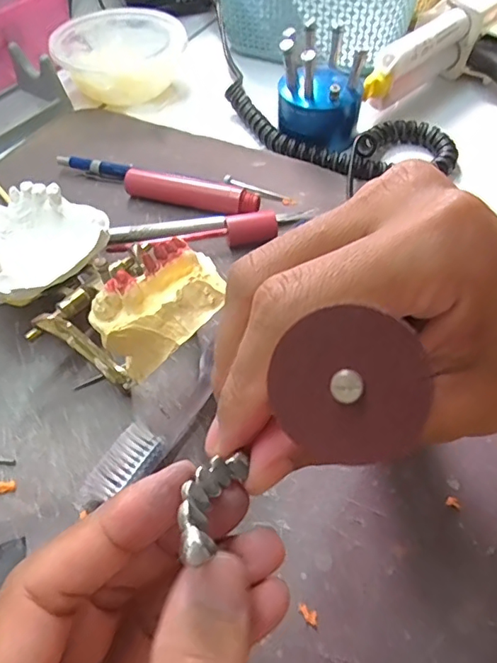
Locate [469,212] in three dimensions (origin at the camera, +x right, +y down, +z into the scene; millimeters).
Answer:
(49, -27, 115)

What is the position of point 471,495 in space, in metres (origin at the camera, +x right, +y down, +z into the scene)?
(0.093, 0.069, 0.216)

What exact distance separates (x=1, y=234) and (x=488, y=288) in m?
0.242

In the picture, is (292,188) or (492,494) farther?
(292,188)

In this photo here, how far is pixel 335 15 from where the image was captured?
1.311 ft

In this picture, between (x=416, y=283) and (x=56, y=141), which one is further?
(x=56, y=141)

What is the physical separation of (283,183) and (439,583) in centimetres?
24.9

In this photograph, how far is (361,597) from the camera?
0.634 feet

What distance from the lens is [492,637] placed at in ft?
0.606

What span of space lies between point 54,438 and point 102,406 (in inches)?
0.98

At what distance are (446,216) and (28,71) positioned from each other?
0.399 meters

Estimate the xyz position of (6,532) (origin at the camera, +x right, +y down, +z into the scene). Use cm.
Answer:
(-9.9, 8.2, 21.0)

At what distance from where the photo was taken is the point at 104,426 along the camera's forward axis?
23.8cm

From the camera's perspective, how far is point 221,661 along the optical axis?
10.6 centimetres

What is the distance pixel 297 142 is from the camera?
14.18 inches

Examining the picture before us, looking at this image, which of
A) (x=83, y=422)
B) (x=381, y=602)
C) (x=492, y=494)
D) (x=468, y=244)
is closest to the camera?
(x=468, y=244)

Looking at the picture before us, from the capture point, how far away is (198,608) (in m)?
0.114

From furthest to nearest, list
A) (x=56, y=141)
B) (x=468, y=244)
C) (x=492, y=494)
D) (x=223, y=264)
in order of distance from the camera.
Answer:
(x=56, y=141) → (x=223, y=264) → (x=492, y=494) → (x=468, y=244)

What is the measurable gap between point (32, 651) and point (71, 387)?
0.498 feet

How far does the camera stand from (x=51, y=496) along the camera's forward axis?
0.219 m

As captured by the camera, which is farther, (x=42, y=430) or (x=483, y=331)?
(x=42, y=430)

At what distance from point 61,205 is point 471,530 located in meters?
0.248

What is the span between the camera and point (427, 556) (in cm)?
20.2
